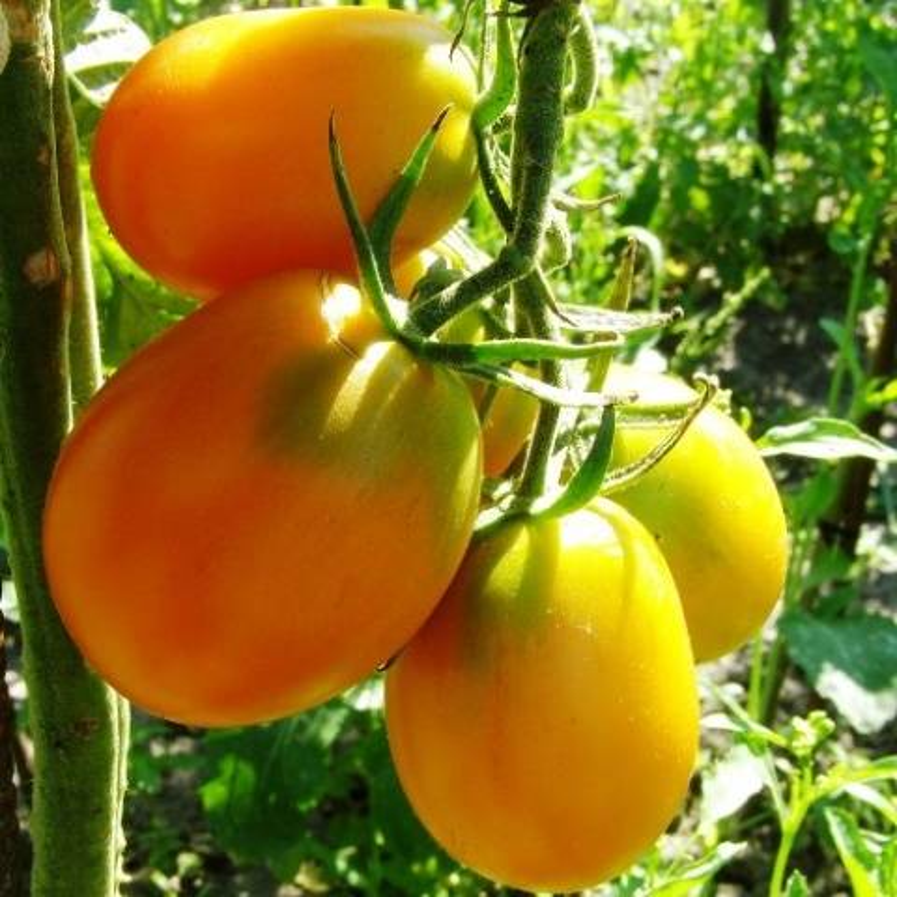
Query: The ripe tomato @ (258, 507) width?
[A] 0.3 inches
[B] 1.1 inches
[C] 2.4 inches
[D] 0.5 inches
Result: C
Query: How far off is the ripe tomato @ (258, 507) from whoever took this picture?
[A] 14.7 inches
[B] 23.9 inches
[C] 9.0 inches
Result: A
